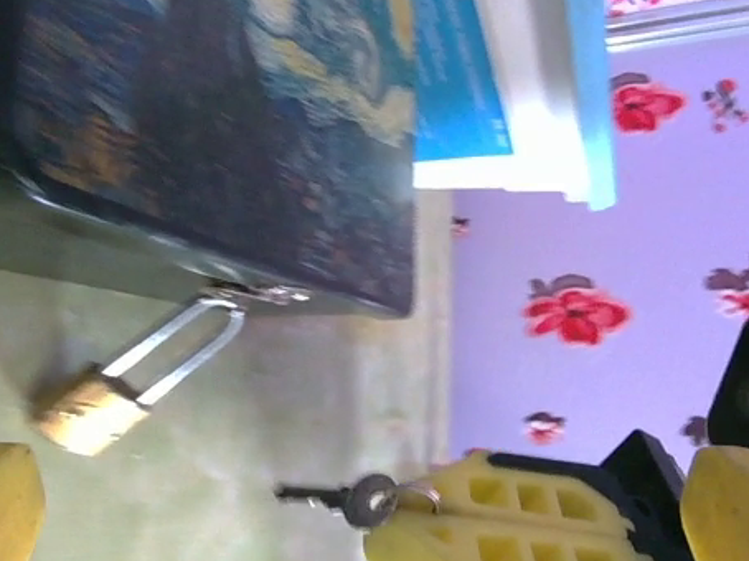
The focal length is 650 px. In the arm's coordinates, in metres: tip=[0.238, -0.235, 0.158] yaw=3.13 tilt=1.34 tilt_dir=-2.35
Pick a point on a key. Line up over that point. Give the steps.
Key: at (339, 500)
Going straight down, the gripper lands at: (53, 429)
Gap right in the picture ≈ 0.067 m
Gap up in the picture ≈ -0.017 m
Picture right, in the arm's axes = (cos(yaw), sin(yaw)) = (cos(3.13), sin(3.13)) = (-1.000, 0.012)
Picture up, in the arm's axes = (-sin(yaw), cos(yaw)) = (-0.012, -1.000)
Move = gap right × picture right + gap up × picture up = 0.067 × (-1.000, 0.012) + (-0.017) × (-0.012, -1.000) = (-0.067, 0.018) m
New position = tip + move = (0.238, -0.235) + (-0.067, 0.018) = (0.171, -0.217) m
Distance to move = √((-0.067)² + 0.018²) = 0.069 m
Already lined up (within 0.02 m)? 0.069 ≥ 0.02, so no
